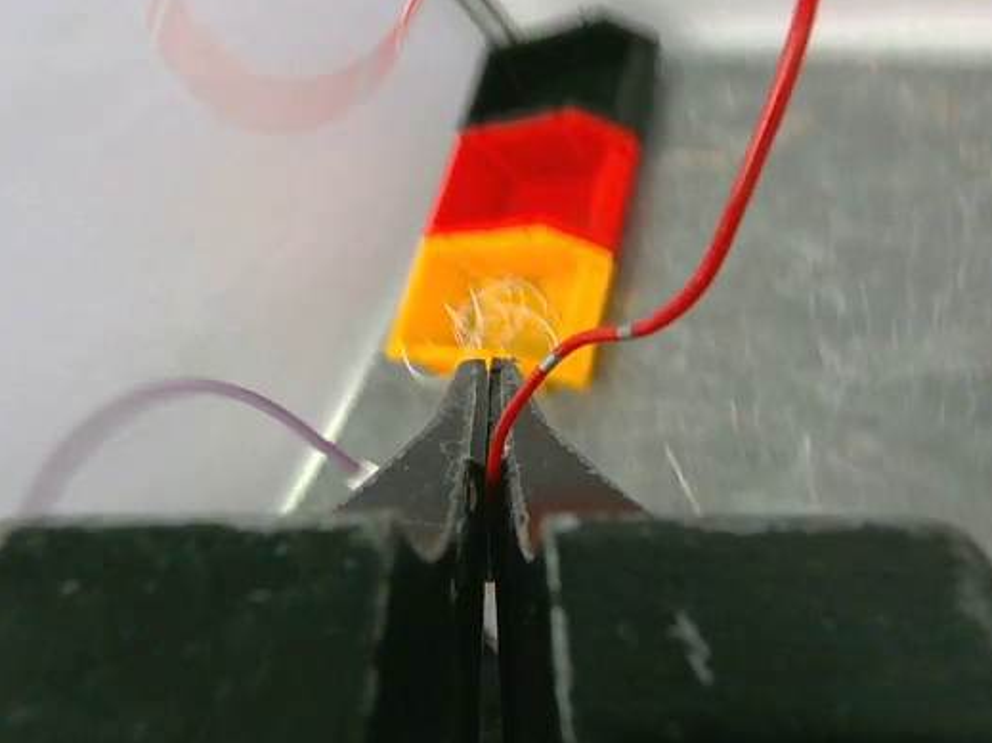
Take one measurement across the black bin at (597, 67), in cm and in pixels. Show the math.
Real span ≈ 18.3 cm
Opposite edges: (482, 68), (656, 79)
Span in the image = √((656 − 482)² + (79 − 68)²) = 174 px
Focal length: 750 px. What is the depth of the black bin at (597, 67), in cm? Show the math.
Distance from the camera = focal length × real span ÷ span in the image = 750 × 18.3 ÷ 174 = 78.9 cm
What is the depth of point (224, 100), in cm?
69.4
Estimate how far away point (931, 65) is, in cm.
57.7
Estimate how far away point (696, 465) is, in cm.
54.4
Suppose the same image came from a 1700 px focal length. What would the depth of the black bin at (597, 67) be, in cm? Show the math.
Distance from the camera = focal length × real span ÷ span in the image = 1700 × 18.3 ÷ 174 = 178.8 cm
